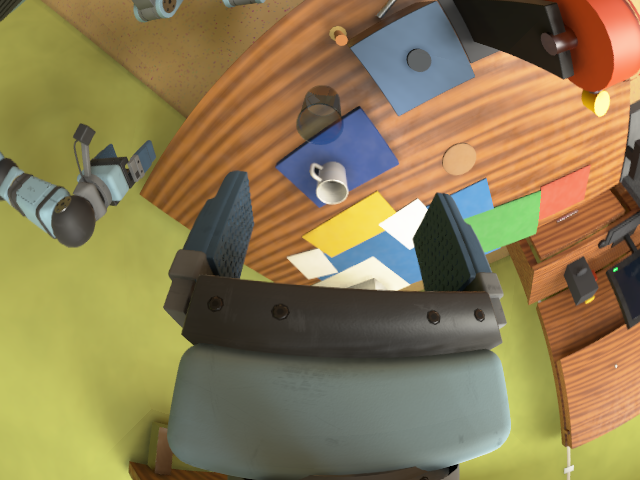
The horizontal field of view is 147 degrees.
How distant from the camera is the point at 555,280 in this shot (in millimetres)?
1259

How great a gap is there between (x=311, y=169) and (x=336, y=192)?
0.364 ft

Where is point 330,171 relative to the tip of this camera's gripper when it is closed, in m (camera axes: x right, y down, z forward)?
(0.017, -0.165, 0.516)

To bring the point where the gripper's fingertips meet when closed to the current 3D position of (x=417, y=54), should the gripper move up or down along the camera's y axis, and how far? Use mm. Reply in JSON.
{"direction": "up", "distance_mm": 327}

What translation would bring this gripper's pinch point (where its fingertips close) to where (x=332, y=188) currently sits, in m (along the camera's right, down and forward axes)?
(0.026, -0.134, 0.590)

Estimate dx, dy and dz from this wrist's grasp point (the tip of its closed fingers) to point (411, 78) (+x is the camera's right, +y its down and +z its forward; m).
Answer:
(0.169, -0.301, 0.268)

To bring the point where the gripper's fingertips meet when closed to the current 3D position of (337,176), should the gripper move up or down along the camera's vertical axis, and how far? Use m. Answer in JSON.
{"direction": "up", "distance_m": 0.148}

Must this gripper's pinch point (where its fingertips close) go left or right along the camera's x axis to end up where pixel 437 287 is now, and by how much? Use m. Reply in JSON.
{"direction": "right", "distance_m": 0.045}

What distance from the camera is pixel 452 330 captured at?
62mm

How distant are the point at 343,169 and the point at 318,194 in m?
0.103

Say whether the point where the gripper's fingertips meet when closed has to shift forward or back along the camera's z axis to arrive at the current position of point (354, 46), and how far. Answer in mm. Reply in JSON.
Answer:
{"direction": "forward", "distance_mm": 230}

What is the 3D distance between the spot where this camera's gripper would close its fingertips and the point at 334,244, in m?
0.871

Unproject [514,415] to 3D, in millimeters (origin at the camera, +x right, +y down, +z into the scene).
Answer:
(1763, 1590, 1369)

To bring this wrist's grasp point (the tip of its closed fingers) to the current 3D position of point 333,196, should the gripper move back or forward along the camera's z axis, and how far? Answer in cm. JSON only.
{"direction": "forward", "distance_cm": 56.8}

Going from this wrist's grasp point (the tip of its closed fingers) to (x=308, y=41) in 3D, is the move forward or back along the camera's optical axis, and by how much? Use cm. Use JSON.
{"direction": "forward", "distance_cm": 31.7}

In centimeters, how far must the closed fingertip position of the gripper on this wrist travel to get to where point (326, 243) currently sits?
86.6

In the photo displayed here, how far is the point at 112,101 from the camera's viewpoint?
0.854 meters

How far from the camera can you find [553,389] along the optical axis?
4.056 feet

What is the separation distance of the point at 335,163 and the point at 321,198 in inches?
4.24

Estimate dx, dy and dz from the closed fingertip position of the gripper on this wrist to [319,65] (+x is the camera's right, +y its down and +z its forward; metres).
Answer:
(-0.012, -0.398, 0.365)
